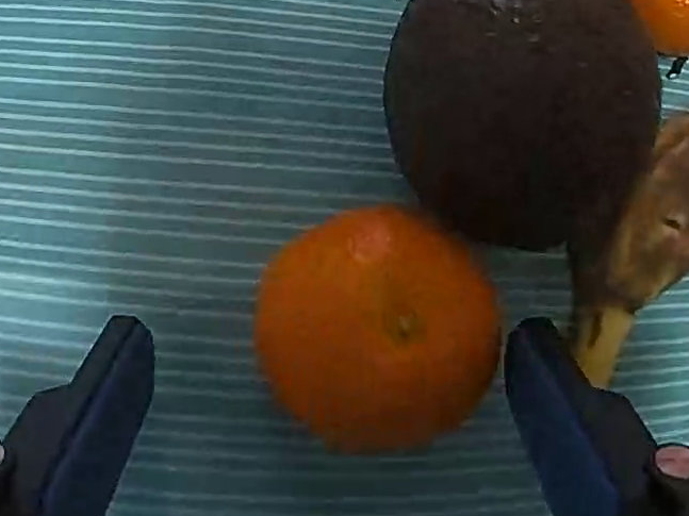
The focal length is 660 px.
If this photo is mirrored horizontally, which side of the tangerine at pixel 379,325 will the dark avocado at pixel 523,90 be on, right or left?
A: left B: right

A

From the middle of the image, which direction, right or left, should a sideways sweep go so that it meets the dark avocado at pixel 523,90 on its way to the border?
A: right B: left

A

